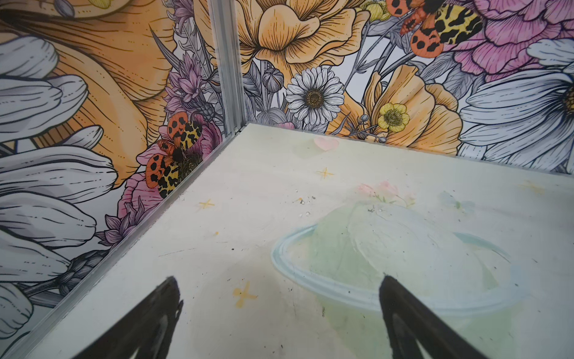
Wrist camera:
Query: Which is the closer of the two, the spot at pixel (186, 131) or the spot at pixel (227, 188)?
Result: The spot at pixel (227, 188).
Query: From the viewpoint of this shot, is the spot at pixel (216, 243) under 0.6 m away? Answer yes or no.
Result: Yes.
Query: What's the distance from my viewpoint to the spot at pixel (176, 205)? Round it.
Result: 0.29 m.
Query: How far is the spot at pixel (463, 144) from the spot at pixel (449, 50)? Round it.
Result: 0.18 m.
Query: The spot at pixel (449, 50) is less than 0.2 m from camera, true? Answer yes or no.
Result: No.
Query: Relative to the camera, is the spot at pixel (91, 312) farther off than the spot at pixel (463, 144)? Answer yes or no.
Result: No.
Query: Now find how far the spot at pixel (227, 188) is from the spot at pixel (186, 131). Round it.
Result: 0.15 m.
